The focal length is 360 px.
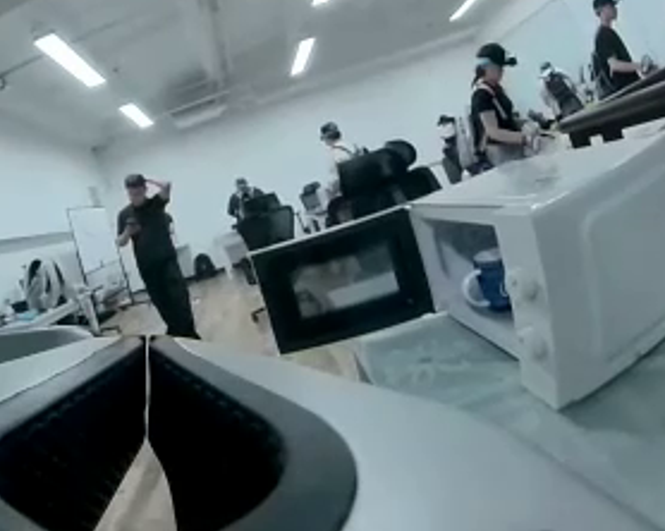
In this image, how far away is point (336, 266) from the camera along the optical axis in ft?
2.63

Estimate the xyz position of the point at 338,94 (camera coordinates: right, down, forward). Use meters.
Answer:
(0.227, -2.469, 5.178)

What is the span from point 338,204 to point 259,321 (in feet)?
6.12

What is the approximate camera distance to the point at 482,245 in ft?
2.74

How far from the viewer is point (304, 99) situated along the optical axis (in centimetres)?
507.8

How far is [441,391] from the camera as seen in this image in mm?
597

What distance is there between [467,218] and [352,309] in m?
0.33

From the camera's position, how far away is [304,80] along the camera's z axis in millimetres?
5036

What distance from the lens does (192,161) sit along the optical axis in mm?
4857

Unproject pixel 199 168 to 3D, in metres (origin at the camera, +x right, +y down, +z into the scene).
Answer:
(-1.858, -1.372, 4.894)

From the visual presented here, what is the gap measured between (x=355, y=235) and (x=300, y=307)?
190 mm

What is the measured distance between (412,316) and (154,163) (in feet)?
16.50

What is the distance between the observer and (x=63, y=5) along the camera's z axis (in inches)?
75.18

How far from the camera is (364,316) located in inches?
32.62

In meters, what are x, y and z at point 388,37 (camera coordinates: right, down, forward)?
(1.158, -3.465, 5.331)

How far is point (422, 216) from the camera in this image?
74.8 centimetres

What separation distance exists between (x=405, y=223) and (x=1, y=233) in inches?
143.99
